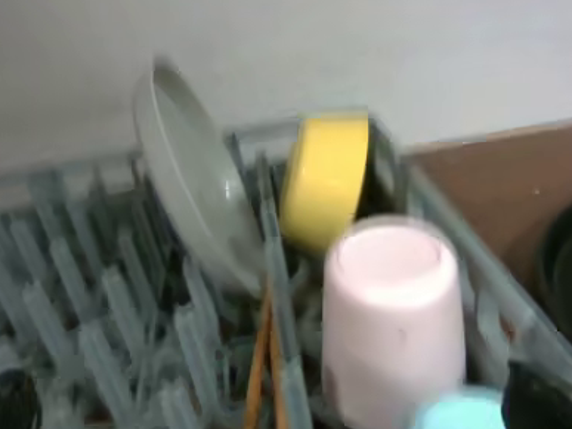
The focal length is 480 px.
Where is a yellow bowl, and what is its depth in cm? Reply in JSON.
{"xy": [330, 150], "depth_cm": 34.2}
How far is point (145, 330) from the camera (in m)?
0.367
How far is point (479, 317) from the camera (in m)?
0.251
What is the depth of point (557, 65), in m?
0.585
